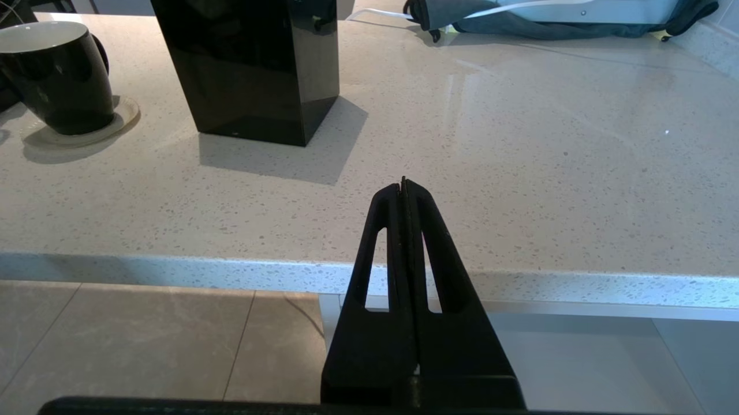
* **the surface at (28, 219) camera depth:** 12 in
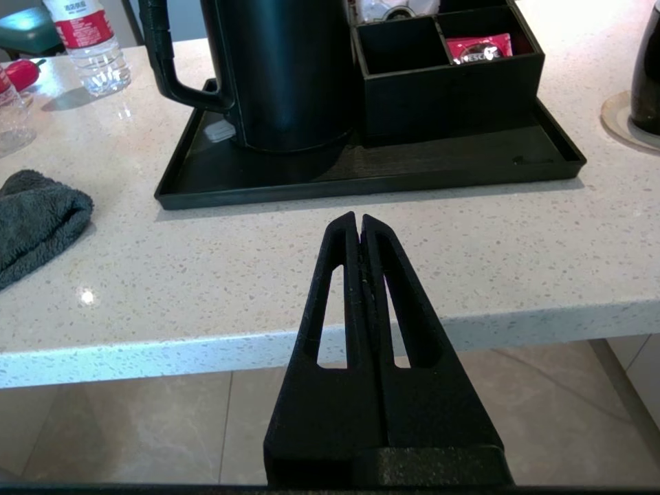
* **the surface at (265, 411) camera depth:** 47 in
